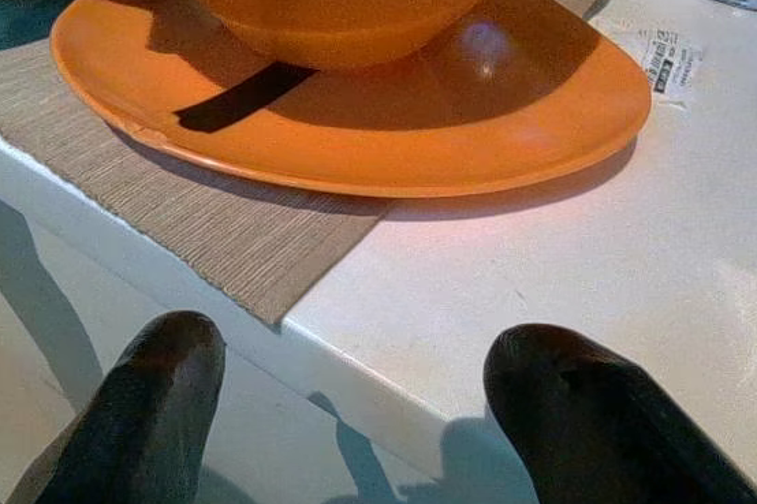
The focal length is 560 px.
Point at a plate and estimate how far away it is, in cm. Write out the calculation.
Location: (429, 124)
Edge pixels: (68, 82), (650, 91)
Apparent size = √((650 - 68)² + (91 - 82)²) = 582 px
True size ≈ 21.0 cm
Depth = focal length × true size / apparent size = 560 × 21.0 / 582 = 20.2 cm
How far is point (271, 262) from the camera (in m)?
0.171
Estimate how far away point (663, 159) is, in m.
0.216
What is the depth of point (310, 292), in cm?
16.6
